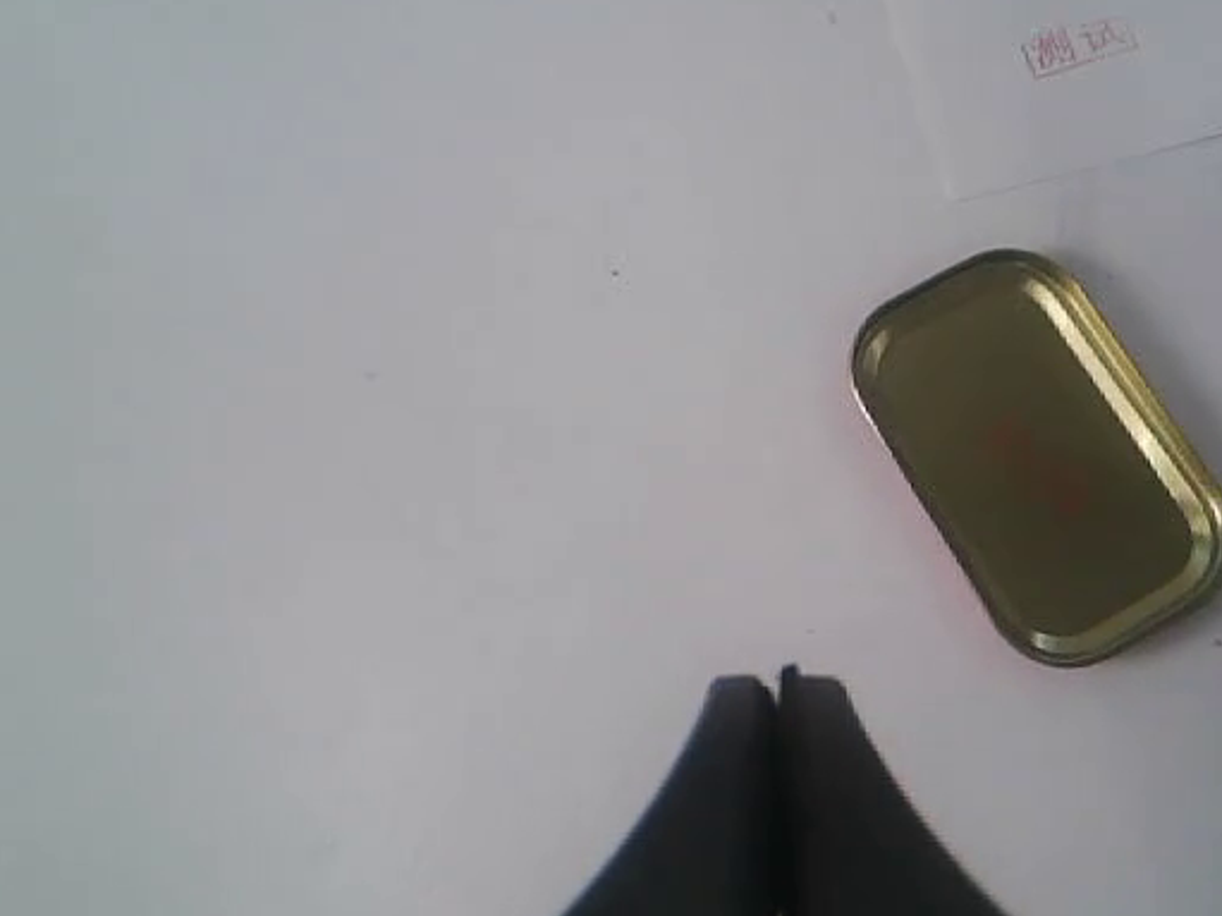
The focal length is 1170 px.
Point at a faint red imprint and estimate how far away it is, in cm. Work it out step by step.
Position in the image: (1058, 49)
Endpoints: (1024, 59), (1130, 27)
Size in pixels = √((1130 − 1024)² + (59 − 27)²) = 111 px
Actual size ≈ 4.0 cm
Depth = focal length × actual size ÷ size in pixels = 1170 × 4.0 ÷ 111 = 42.2 cm
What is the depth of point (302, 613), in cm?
37.7
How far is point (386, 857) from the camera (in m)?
0.356
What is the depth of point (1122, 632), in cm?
37.1
